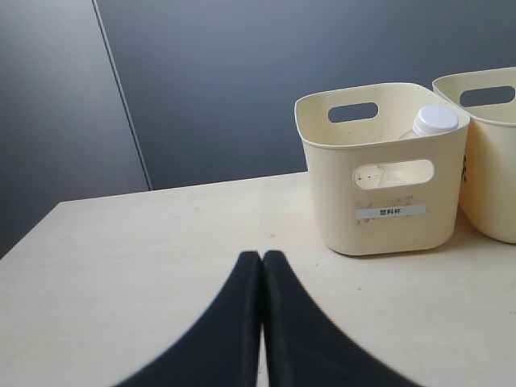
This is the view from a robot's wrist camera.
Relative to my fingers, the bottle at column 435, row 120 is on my right.
